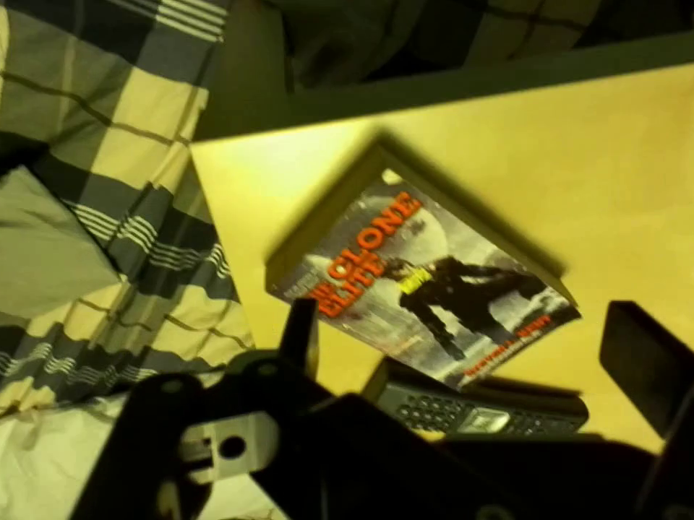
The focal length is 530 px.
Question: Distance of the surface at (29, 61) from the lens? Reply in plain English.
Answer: I'd estimate 62.3 centimeters.

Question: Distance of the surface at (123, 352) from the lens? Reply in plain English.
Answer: I'd estimate 91.7 centimeters.

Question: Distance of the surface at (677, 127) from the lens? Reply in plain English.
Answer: I'd estimate 30.2 centimeters.

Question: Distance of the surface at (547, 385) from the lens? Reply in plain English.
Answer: I'd estimate 43.7 centimeters.

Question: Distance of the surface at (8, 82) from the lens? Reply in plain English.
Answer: I'd estimate 63.4 centimeters.

